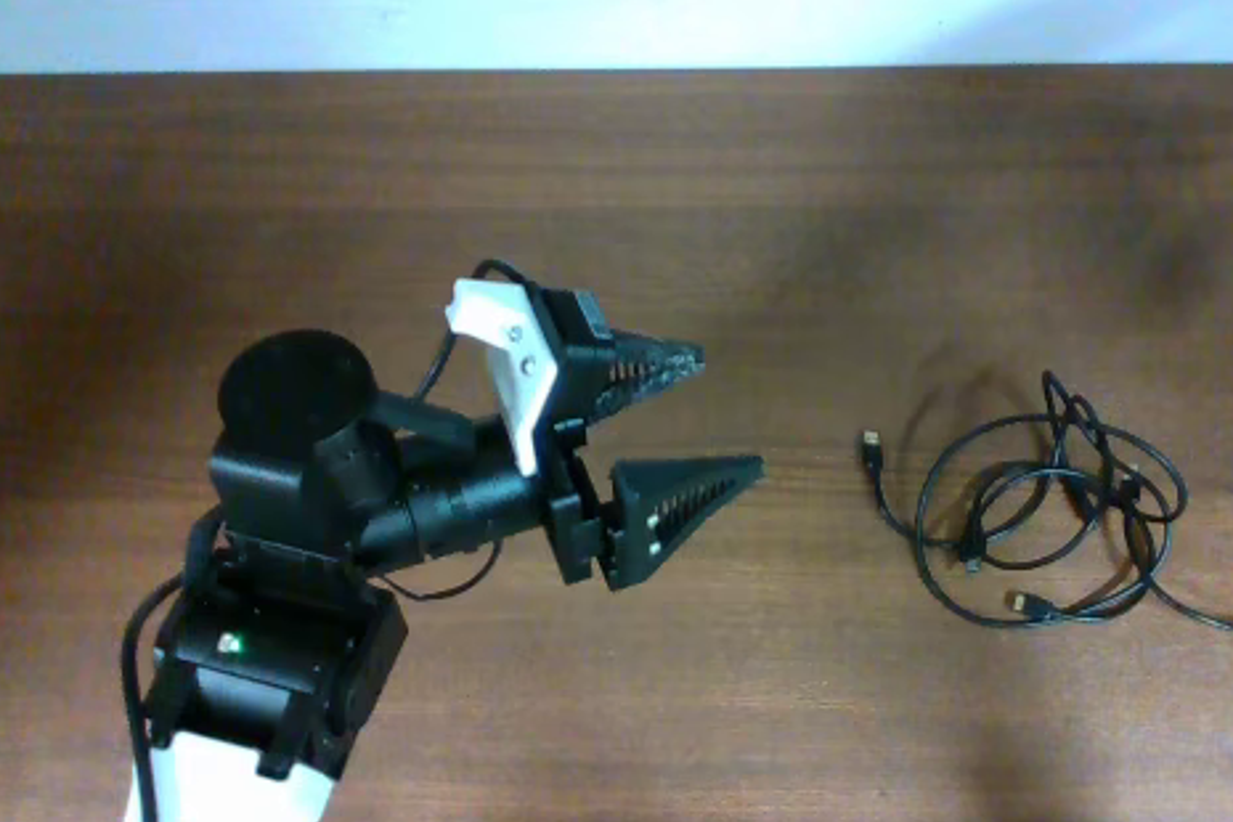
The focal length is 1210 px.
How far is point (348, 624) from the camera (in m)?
0.48
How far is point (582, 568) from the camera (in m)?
0.54
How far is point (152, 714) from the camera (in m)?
0.46
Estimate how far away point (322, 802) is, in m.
0.49
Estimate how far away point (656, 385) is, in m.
0.60
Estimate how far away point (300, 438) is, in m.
0.45
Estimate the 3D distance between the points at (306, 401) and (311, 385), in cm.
0.7
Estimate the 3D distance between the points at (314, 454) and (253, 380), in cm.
4.2
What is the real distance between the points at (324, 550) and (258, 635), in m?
0.04
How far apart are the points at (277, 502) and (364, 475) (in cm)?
4.0
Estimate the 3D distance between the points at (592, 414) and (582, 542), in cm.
8.3
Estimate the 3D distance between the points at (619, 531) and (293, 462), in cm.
14.1
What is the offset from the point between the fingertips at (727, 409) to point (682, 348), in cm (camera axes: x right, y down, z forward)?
-2.2, -3.0, 1.3
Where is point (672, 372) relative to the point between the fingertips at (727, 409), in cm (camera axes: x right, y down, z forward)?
-2.7, -1.9, 2.3
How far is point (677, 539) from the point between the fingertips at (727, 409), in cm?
7.0
